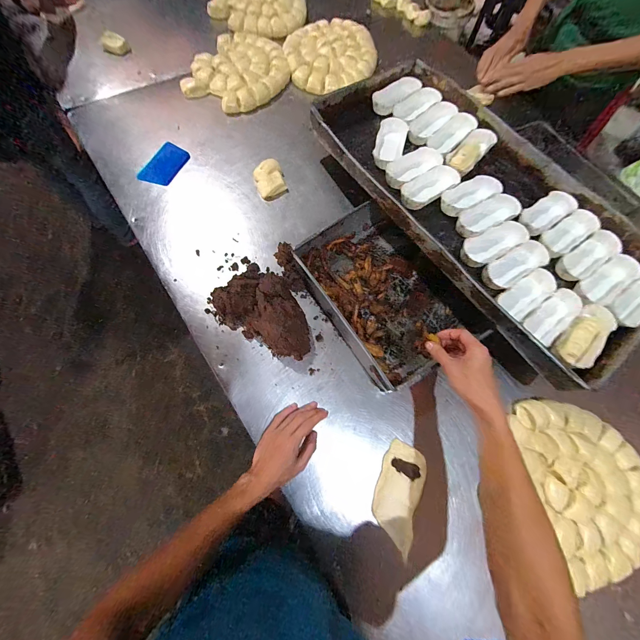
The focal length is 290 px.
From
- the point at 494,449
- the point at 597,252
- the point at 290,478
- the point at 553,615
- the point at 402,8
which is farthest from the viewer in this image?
the point at 402,8

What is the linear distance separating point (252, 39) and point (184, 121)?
0.398 meters

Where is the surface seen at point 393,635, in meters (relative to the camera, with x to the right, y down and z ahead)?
(0.116, 0.496, 0.450)

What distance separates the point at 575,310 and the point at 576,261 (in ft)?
0.434

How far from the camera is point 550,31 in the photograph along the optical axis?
2.933ft

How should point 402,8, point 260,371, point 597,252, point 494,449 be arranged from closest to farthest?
1. point 494,449
2. point 260,371
3. point 597,252
4. point 402,8

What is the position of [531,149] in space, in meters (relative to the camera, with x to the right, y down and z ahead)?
(0.499, -0.403, 0.697)

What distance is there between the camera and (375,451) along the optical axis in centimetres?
54.5

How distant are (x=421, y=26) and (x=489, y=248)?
100.2 centimetres

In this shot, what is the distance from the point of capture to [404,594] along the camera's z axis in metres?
0.478

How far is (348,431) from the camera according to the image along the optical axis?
1.824ft

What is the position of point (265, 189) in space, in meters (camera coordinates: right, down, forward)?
(-0.139, -0.329, 0.735)

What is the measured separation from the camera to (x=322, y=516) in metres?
0.494

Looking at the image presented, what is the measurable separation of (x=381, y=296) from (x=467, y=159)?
421mm

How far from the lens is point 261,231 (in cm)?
68.8

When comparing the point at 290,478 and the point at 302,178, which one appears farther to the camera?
the point at 302,178

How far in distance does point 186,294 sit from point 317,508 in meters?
0.493

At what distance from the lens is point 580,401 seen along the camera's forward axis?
74.3 cm

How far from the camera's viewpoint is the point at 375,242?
2.330 ft

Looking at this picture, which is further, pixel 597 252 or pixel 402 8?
pixel 402 8

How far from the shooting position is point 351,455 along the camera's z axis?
0.542 meters

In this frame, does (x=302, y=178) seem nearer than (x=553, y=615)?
No

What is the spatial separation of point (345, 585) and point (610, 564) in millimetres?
466
